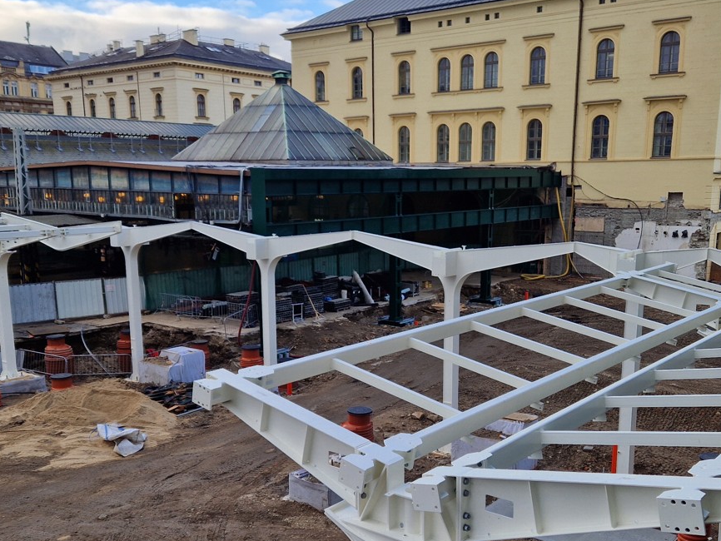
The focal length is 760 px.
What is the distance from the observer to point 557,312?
30.6 meters

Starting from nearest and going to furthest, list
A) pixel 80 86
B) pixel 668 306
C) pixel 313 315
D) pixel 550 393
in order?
pixel 550 393 < pixel 668 306 < pixel 313 315 < pixel 80 86

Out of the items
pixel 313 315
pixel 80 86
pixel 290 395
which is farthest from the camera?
pixel 80 86

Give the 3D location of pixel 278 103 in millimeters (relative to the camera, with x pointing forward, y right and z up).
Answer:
(33368, -3454, 7046)

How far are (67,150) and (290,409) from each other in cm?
3457

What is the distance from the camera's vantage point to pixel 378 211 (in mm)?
32432

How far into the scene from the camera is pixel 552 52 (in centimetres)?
3843

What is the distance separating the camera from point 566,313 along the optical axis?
2994cm

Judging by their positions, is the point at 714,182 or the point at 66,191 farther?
the point at 714,182

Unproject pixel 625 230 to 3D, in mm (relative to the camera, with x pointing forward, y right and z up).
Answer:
(36032, 12606, 1899)

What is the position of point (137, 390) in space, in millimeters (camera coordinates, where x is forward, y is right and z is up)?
(19207, -5571, -3033)

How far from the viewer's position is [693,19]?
3352 cm

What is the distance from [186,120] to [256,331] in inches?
1402

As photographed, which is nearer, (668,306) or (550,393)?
(550,393)

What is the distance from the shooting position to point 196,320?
2529 cm

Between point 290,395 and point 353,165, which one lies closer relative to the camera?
point 290,395

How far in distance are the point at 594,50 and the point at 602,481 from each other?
118ft

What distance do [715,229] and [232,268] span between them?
21.6 m

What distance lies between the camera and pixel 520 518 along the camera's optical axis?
478 cm

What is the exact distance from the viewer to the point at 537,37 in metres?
38.8

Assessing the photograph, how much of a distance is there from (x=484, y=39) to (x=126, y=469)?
107ft

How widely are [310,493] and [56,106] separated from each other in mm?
60665

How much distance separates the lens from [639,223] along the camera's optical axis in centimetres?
3569
